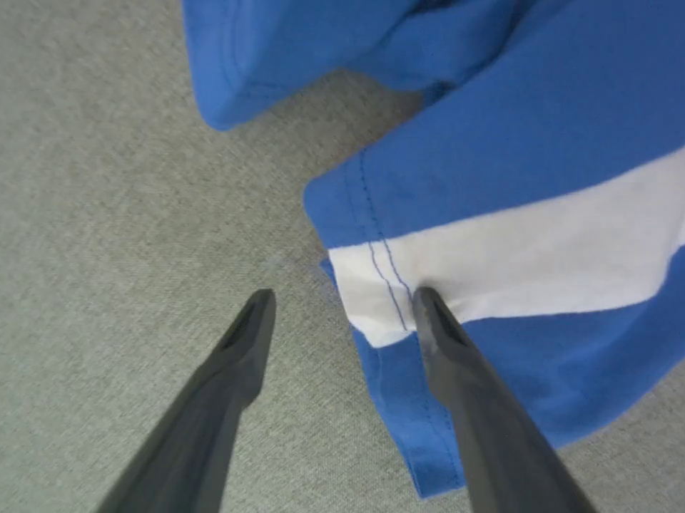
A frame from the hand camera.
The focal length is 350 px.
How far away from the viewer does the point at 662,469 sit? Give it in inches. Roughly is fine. 5 inches.
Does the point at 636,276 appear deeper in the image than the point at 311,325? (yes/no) No.
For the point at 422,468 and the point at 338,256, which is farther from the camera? The point at 422,468.
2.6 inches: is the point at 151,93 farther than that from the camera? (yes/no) Yes.
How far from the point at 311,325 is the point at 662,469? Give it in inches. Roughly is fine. 6 inches.
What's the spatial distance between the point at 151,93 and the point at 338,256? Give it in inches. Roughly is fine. 4 inches.
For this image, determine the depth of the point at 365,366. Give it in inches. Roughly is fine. 5 inches.
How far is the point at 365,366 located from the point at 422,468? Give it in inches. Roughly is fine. 2 inches.
